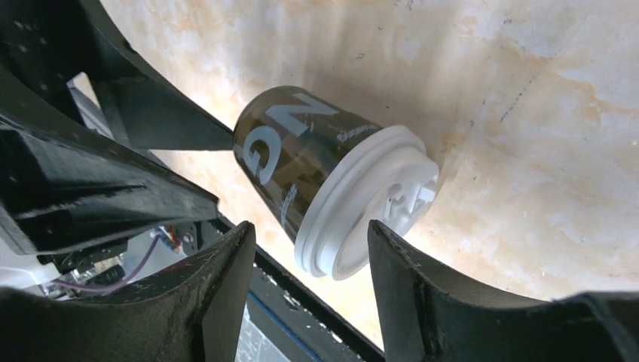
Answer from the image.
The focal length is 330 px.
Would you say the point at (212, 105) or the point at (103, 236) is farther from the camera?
the point at (212, 105)

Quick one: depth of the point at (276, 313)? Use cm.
39.6 cm

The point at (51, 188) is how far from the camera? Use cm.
13.9 cm

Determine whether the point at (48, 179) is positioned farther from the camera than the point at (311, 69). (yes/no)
no

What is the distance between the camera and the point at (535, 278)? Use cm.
17.7 cm

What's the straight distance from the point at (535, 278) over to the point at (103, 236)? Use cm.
22.4 cm

